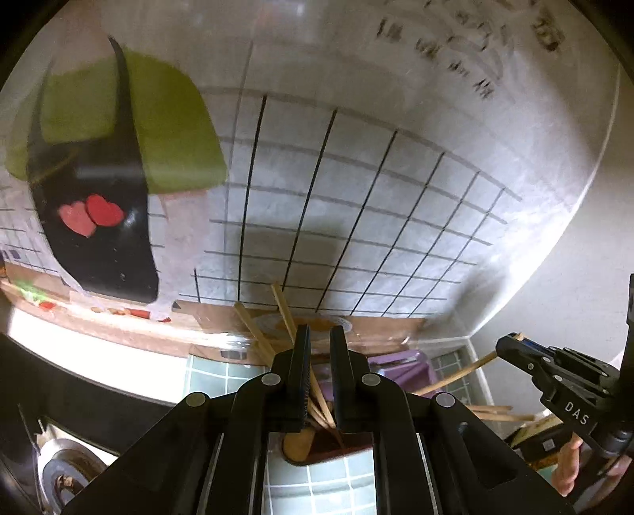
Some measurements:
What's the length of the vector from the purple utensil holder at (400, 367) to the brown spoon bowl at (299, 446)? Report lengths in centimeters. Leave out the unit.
14.1
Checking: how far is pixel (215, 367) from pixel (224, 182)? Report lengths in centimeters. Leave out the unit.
24.3
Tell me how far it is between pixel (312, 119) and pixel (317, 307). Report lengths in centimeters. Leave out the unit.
17.9
